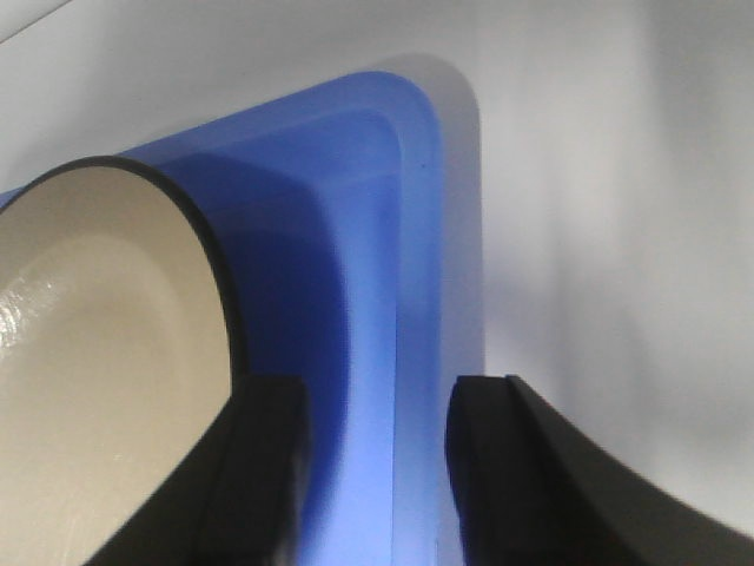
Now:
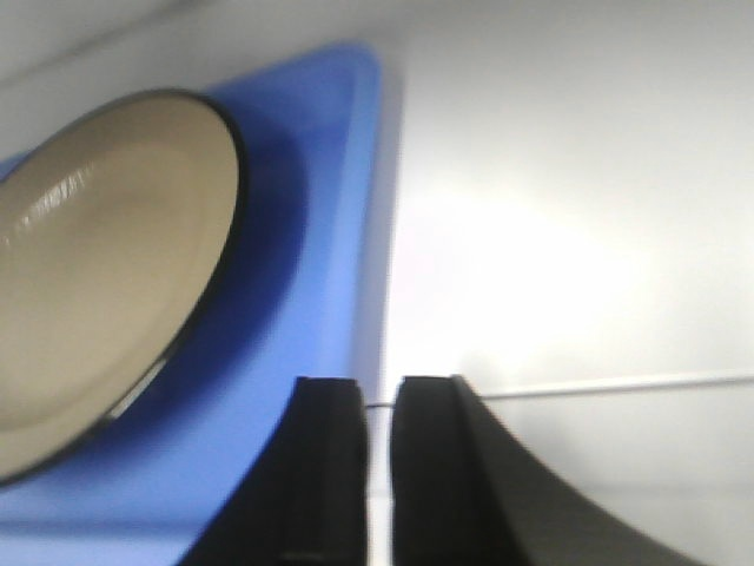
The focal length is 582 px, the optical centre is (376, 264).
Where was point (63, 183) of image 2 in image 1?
[24, 275]
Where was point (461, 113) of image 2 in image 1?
[579, 170]
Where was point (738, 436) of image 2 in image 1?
out of view
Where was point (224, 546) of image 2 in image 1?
on the gripper
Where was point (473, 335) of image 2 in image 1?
out of view
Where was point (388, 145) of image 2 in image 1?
[460, 225]
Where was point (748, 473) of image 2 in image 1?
out of view
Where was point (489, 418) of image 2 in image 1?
on the gripper
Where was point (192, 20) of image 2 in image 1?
out of view
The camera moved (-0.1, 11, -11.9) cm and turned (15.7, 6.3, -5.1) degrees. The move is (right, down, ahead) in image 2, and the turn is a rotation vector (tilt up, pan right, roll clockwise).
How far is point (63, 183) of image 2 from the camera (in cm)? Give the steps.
Same point in image 1: (24, 275)
Lens distortion: small
Without the rotation = (24, 275) rotated by (-15.7, -6.3, 5.1) degrees = (-93, 408)
Disparity in y = 408 − 183 = 225 px
Pixels from centre = 408 − 264 = 144 px
Depth = (focal length × move down − pixels from centre × move ahead) / disparity = (582 × 11 − 144 × (-11.9)) / 225 = (6402 − (-1713.6)) / 225 = 8115.6 / 225 = 36.1 cm
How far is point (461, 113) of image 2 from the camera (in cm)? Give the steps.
Same point in image 1: (579, 170)
Lens distortion: small
Without the rotation = (579, 170) rotated by (-15.7, -6.3, 5.1) degrees = (509, 346)
Disparity in y = 346 − 113 = 233 px
Pixels from centre = 346 − 264 = 82 px
Depth = (focal length × move down − pixels from centre × move ahead) / disparity = (582 × 11 − 82 × (-11.9)) / 233 = (6402 − (-975.8)) / 233 = 7377.8 / 233 = 31.7 cm
